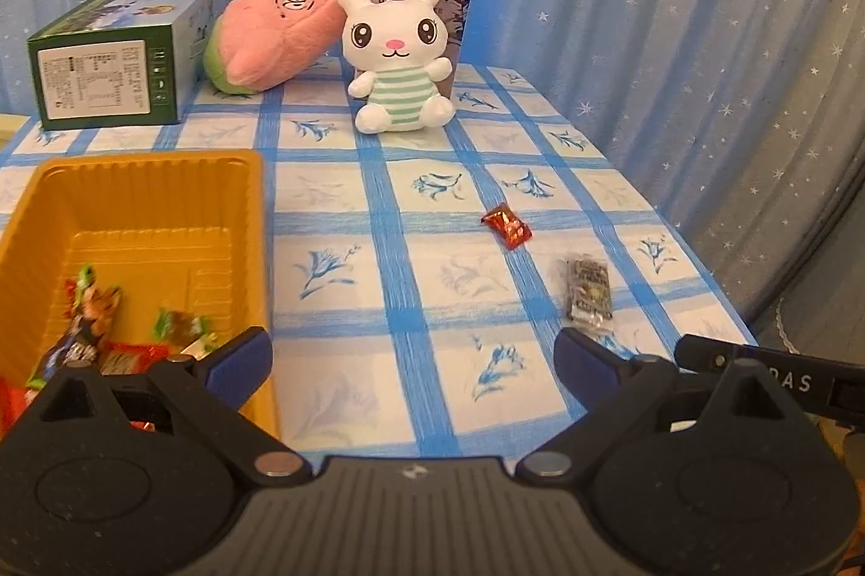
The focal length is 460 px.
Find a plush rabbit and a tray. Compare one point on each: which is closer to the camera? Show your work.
Plush rabbit: pixel (396, 41), depth ≈ 48.8 cm
Tray: pixel (167, 227), depth ≈ 36.7 cm
Compare the depths: 36.7 < 48.8
Closer to the camera: tray
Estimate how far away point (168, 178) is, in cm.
34.9
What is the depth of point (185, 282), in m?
0.332
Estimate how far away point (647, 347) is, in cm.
35.6
